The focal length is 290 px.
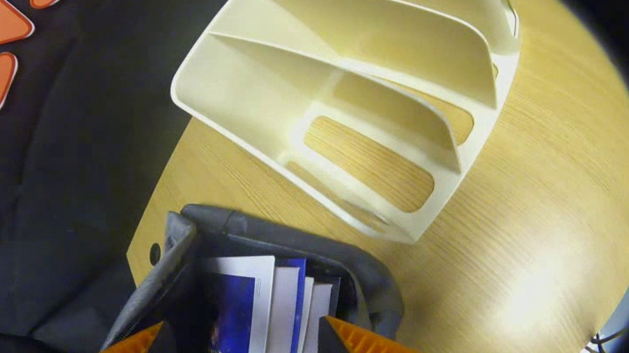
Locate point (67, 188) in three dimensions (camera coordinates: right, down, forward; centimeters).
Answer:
(-45.0, 0.8, 37.3)

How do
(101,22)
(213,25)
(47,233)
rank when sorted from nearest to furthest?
(213,25), (101,22), (47,233)

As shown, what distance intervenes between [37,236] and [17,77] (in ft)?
1.206

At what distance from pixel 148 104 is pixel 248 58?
0.281 metres

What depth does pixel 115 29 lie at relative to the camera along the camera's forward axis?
309mm

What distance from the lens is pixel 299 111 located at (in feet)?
1.166

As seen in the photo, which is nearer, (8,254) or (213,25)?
(213,25)

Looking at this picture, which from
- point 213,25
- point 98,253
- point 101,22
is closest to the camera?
point 213,25

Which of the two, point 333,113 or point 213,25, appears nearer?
point 213,25

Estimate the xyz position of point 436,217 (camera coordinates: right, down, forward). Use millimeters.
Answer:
(121, 39, 251)

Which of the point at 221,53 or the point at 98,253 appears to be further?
the point at 98,253

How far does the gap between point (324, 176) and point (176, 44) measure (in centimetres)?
37.1

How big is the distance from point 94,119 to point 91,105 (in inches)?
1.23

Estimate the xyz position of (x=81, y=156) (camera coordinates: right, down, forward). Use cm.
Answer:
(-40.9, -5.8, 37.8)

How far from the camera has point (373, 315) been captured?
0.226m

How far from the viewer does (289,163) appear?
1.153 ft

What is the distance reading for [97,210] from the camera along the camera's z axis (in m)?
0.443

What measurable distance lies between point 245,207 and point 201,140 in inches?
7.91

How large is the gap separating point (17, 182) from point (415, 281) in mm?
612

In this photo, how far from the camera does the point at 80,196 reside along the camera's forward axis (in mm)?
400

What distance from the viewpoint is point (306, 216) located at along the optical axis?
12.75 inches

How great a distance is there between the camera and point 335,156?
0.331 meters

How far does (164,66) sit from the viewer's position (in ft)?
1.364
